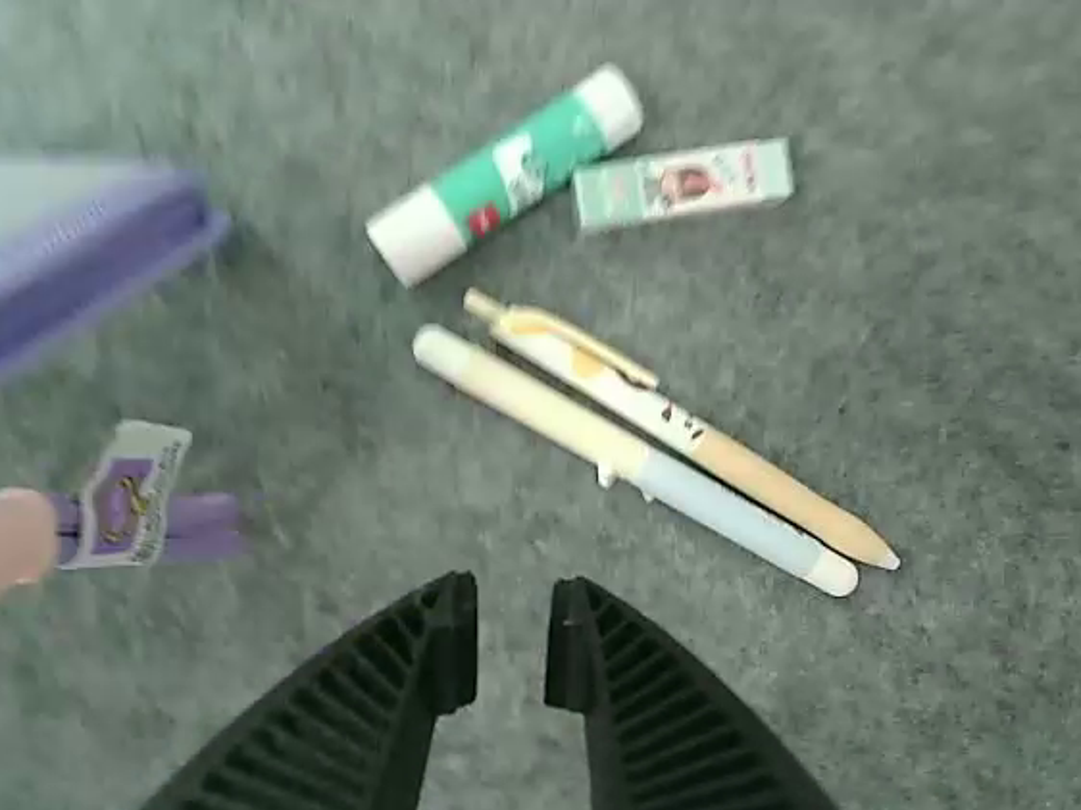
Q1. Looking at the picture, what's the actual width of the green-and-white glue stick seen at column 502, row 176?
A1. 0.021 metres

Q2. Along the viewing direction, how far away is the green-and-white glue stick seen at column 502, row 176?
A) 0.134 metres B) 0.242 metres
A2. B

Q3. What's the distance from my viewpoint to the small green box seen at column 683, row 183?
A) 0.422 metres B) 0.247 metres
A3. B

